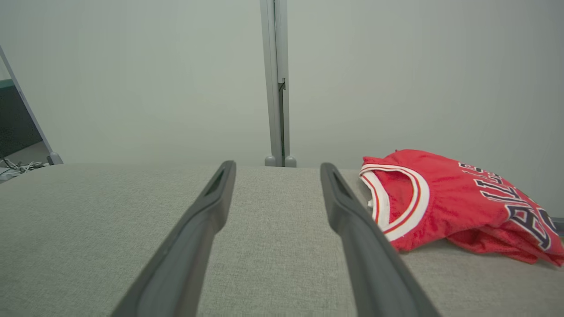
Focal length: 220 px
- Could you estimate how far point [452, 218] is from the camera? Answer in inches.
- 9.1 in
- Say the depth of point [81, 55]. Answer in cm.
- 69.1 cm
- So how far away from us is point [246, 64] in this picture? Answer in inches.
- 24.8 in
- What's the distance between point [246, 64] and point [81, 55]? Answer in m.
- 0.569 m
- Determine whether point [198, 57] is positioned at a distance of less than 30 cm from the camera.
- no
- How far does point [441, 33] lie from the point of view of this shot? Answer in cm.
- 52.2 cm
